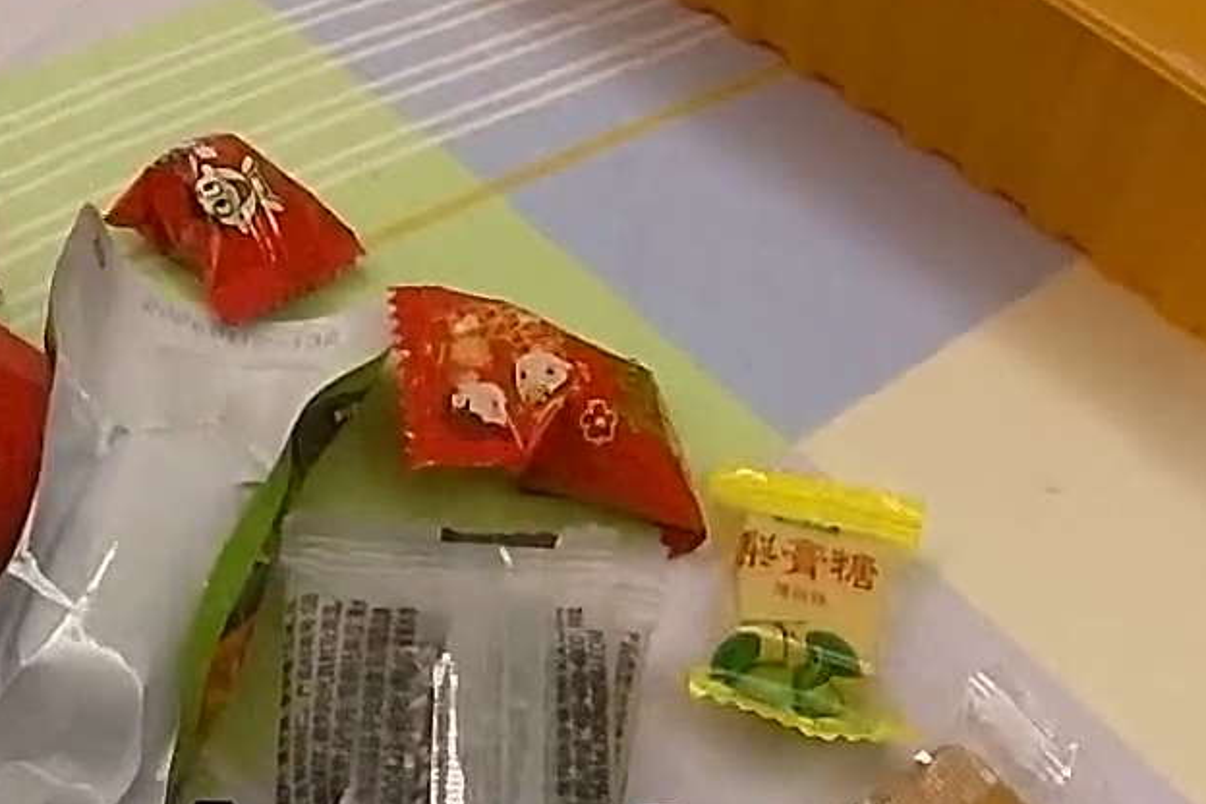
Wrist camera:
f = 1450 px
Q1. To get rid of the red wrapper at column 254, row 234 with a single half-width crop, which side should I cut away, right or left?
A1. left

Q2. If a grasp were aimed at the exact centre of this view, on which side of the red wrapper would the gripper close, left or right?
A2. right

